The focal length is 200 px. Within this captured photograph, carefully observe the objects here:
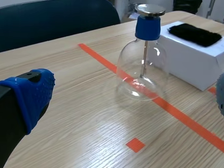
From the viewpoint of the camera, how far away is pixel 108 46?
0.533m

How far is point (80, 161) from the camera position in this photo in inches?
10.27

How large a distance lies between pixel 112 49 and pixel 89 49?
2.26 inches

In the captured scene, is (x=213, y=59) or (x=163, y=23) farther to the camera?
(x=163, y=23)

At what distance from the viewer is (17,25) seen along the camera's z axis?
0.536m

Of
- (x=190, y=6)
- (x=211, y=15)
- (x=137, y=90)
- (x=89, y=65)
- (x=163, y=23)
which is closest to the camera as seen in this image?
(x=137, y=90)

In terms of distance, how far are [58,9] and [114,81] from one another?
0.335 metres

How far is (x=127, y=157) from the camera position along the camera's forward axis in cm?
26.8

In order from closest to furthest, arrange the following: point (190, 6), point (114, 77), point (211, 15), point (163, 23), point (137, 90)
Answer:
point (137, 90)
point (114, 77)
point (163, 23)
point (190, 6)
point (211, 15)

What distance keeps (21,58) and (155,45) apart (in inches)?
12.02

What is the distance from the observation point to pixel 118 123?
1.038 feet

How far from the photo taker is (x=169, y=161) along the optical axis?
26.6 cm

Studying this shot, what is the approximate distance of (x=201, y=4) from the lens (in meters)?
2.242

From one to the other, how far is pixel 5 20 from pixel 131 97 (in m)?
0.393

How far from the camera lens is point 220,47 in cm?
37.9

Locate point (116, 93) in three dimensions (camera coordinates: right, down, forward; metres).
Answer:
(0.009, 0.017, 0.377)

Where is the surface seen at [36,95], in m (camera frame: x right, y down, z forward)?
(-0.036, 0.005, 0.096)

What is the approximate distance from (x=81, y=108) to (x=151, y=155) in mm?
136

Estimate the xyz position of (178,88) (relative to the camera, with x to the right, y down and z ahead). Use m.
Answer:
(0.133, 0.008, 0.400)

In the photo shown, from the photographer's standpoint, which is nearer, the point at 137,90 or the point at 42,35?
the point at 137,90

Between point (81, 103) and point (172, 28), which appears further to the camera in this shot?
point (172, 28)

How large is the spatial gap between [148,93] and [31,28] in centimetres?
39.0

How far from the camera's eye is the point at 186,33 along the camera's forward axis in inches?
16.15
